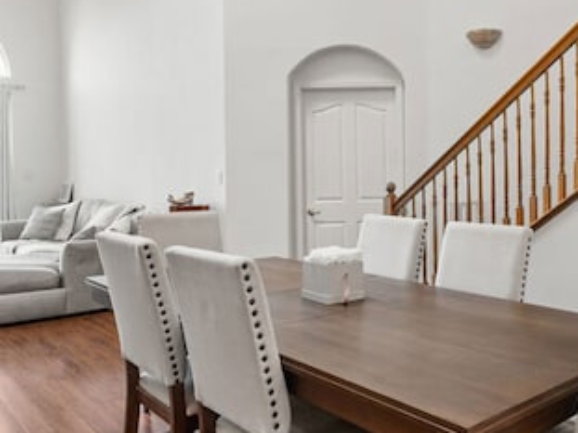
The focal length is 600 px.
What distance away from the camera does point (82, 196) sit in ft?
26.2

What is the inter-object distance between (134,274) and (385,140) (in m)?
3.31

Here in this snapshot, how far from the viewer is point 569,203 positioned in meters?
2.92

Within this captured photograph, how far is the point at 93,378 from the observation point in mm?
4108

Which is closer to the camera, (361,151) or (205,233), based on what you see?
(205,233)

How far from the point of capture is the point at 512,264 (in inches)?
98.8

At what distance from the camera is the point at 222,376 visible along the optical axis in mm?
1917

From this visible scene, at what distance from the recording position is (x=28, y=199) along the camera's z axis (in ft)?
27.5

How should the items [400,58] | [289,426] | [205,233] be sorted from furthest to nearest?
[400,58] > [205,233] > [289,426]

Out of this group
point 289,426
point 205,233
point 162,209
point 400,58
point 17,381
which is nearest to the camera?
point 289,426

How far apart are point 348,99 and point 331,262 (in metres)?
3.06

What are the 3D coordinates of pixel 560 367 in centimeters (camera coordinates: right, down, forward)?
(75, 42, 161)

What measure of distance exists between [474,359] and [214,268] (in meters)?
0.79

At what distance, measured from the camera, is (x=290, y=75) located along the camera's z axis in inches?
203

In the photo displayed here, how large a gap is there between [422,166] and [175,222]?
2.49 metres

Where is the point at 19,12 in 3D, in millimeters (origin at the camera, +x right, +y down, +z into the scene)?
(-3398, -2653, 8209)

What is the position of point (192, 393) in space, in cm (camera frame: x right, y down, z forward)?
(-36, 68, 251)

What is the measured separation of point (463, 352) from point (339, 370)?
0.39m

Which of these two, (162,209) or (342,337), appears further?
(162,209)

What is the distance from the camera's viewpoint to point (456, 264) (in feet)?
9.06

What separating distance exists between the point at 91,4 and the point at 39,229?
2701mm

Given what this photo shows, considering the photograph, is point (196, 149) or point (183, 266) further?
point (196, 149)

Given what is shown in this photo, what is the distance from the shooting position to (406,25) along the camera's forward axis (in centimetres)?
492
